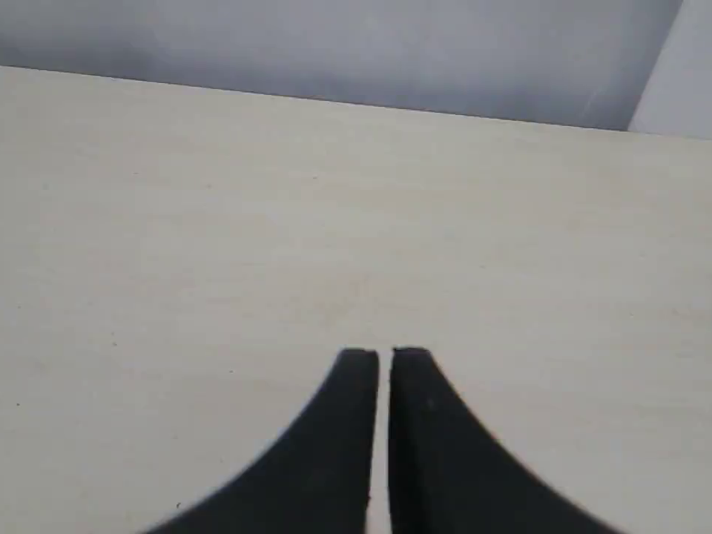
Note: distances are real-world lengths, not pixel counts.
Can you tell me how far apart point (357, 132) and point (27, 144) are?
27.9 cm

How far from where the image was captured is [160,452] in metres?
0.309

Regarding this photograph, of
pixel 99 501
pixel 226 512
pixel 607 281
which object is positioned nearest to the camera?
pixel 226 512

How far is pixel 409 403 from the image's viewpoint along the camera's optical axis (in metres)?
0.094

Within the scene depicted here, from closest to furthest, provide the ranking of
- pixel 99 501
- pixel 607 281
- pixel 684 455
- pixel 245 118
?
pixel 99 501 < pixel 684 455 < pixel 607 281 < pixel 245 118

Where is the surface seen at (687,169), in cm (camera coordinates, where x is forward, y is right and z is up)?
(62.5, 31.6, 9.3)

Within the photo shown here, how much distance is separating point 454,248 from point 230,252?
157 mm

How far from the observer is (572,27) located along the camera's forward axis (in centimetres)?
64.4

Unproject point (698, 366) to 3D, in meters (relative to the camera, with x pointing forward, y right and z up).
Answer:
(0.395, 0.204, -0.059)

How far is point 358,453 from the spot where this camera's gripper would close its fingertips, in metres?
0.041

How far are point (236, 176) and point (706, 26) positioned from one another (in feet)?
1.518

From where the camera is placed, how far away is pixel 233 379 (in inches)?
13.79

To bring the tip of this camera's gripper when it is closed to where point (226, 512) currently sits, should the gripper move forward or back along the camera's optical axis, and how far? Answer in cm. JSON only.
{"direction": "back", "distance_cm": 5.5}

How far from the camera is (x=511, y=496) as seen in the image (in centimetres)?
7.1

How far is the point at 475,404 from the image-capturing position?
13.86 inches

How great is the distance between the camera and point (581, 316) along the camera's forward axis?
42.3cm

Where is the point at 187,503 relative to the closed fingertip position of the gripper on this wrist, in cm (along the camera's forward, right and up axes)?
(16.7, -7.7, -7.7)

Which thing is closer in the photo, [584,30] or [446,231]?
[446,231]

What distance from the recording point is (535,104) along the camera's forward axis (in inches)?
27.32

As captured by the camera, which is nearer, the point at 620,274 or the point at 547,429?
the point at 547,429

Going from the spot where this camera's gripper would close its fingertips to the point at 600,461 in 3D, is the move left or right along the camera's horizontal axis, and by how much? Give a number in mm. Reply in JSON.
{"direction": "right", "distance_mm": 115}

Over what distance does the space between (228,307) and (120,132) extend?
0.836ft

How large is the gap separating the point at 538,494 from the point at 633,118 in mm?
695

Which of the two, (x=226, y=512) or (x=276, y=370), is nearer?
(x=226, y=512)

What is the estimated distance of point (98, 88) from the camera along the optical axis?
0.643 m

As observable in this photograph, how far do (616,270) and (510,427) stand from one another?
7.34 inches

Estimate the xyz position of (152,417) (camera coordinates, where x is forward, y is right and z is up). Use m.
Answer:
(0.325, -0.098, -0.072)
